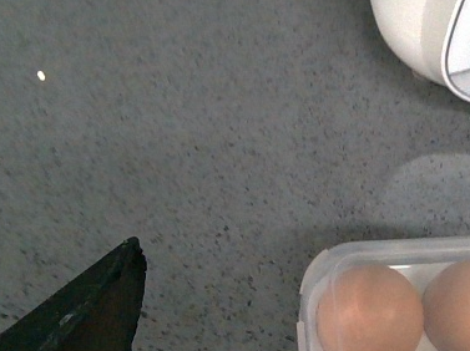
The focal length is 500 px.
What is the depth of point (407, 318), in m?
0.18
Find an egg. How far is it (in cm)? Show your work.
Pixel: (369, 318)
Endpoints: (316, 320), (423, 320)
Size in pixels = 423 - 316 = 107 px
Physical size ~ 3.9 cm
Distance = focal length * physical size / size in pixels = 500 * 3.9 / 107 = 18.2 cm
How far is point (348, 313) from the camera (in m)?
0.18
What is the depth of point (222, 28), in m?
0.36
